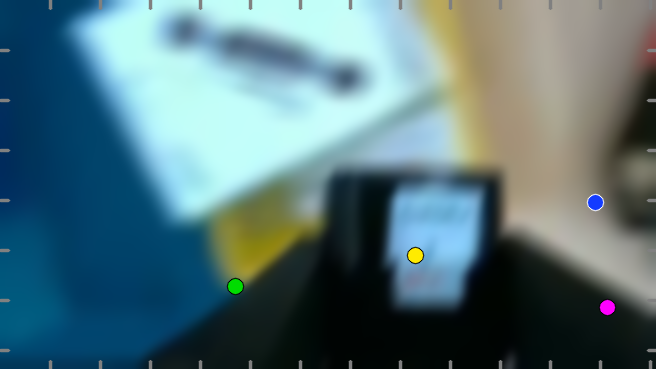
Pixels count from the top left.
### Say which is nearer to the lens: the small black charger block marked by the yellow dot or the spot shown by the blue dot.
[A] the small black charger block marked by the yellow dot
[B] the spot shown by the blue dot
[A]

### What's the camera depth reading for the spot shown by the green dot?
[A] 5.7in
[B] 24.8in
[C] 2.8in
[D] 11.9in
[D]

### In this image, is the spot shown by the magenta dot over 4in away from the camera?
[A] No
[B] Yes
[A]

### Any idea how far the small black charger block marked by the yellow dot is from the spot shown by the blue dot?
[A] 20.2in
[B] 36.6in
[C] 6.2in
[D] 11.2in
[C]

